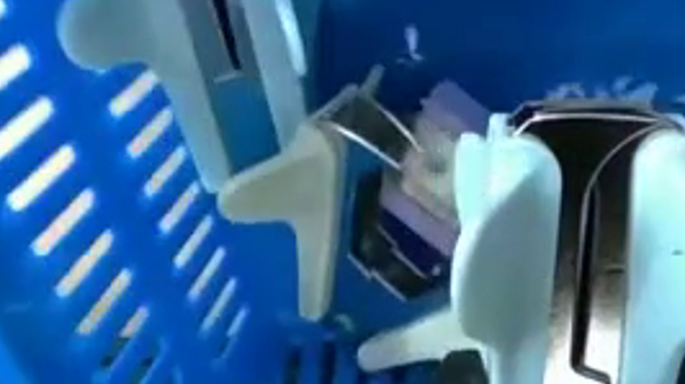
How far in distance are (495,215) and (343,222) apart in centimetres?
6.1

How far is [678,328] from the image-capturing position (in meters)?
0.08

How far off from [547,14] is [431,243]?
43 millimetres

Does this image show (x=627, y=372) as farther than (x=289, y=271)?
No

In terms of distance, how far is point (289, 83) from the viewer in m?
0.12

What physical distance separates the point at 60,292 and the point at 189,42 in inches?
1.54

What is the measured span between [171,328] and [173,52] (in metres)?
0.05

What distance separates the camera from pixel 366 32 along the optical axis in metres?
0.14

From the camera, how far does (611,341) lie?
3.40 inches

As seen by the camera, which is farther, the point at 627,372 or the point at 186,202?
the point at 186,202

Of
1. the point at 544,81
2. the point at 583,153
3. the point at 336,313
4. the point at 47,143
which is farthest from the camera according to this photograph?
the point at 336,313

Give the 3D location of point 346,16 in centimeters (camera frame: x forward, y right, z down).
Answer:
(14.2, 0.1, -2.9)

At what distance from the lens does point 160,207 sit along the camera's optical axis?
14.4 cm

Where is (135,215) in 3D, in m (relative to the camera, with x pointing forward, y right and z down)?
(0.138, -0.032, 0.004)

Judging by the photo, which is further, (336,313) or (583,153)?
(336,313)

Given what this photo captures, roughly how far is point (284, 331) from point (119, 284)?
0.05m

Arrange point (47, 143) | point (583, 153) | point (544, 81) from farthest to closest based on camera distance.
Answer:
1. point (544, 81)
2. point (47, 143)
3. point (583, 153)

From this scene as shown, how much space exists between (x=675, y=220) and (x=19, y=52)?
89 mm

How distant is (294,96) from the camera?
122mm

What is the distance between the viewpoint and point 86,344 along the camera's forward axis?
127 mm

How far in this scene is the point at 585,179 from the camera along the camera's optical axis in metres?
0.08

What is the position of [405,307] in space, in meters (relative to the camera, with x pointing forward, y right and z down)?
(0.158, 0.012, 0.022)

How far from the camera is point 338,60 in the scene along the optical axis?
0.478 feet
